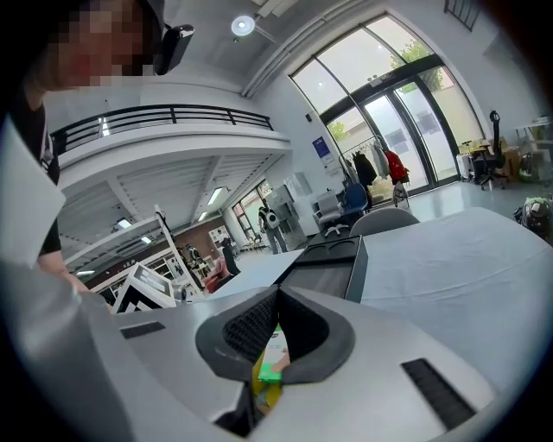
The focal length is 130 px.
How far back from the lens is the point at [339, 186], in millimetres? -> 2952 mm
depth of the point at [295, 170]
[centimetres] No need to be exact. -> 347 cm
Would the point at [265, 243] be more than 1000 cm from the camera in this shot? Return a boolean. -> False
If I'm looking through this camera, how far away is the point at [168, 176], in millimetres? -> 2148 mm
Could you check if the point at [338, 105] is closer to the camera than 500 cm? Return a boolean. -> True
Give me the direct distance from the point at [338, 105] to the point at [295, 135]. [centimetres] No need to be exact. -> 134 cm
